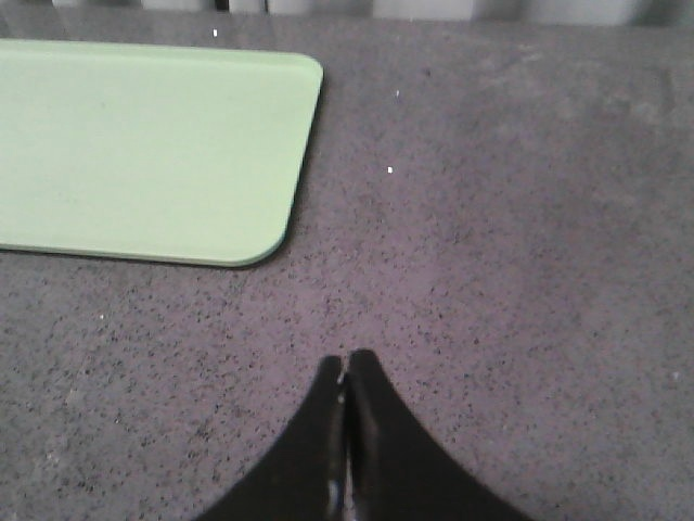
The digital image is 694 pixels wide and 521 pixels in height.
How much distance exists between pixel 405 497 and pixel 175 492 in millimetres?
249

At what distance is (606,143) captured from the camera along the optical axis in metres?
0.45

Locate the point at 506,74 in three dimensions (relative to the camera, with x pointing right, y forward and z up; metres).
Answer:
(0.157, 0.518, 0.167)

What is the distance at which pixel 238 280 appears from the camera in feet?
1.18

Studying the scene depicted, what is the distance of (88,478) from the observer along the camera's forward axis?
0.915 ft

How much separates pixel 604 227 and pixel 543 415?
160 millimetres

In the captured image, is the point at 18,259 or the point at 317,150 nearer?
the point at 18,259

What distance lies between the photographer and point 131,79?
50.9cm

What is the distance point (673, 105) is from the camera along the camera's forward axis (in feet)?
1.58

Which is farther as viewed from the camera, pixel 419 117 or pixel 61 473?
pixel 419 117

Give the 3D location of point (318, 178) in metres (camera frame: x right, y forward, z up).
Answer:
(-0.020, 0.424, 0.055)

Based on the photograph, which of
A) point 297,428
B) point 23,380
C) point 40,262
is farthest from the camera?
point 40,262

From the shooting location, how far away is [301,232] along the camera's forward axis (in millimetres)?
388

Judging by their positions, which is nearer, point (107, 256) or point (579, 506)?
point (579, 506)

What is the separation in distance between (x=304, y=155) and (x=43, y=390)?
243 mm

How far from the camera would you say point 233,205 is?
402 mm

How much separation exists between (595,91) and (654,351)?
0.27 m

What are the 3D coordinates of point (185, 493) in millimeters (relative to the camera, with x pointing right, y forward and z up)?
(-80, 274, -125)

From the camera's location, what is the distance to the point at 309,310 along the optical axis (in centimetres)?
34.4

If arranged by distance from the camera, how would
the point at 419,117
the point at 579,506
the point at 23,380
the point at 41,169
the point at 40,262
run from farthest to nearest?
the point at 419,117 > the point at 41,169 > the point at 40,262 > the point at 23,380 > the point at 579,506

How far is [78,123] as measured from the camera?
0.46 m

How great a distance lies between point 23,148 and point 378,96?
307 millimetres

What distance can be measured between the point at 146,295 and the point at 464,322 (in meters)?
0.21
